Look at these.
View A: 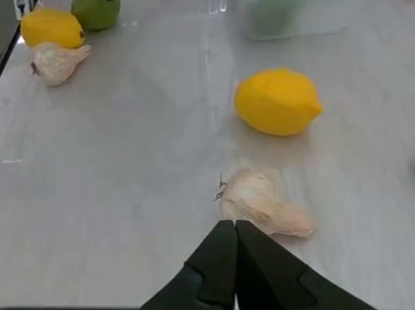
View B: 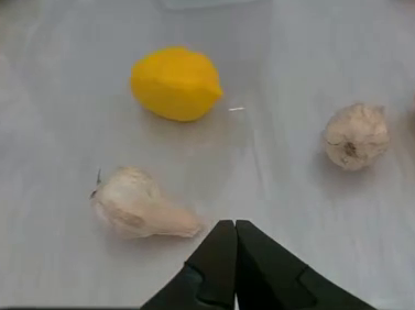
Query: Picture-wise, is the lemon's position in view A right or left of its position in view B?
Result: Right.
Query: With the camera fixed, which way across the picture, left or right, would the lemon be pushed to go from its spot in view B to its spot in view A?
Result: Right.
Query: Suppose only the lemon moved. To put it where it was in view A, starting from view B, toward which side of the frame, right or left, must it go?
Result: Right.
